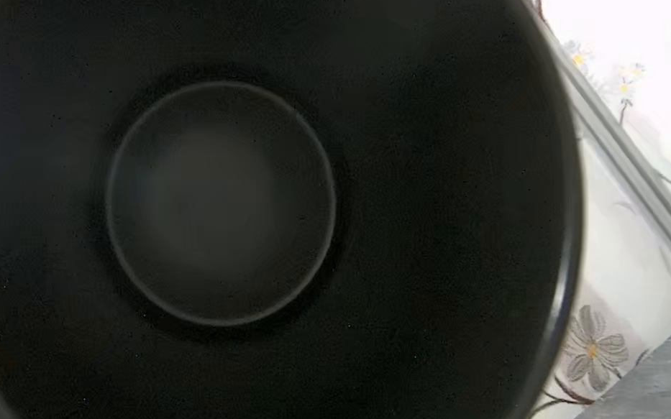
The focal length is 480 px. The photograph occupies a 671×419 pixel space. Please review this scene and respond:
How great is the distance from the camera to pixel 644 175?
805 millimetres

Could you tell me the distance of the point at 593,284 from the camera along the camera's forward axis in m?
0.799

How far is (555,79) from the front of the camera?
77 mm

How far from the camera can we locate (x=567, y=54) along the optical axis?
807 mm

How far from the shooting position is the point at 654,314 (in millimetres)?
804

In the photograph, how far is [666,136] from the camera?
2.471 feet

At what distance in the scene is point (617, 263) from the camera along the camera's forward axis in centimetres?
80.7

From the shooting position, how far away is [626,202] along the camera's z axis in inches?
32.33
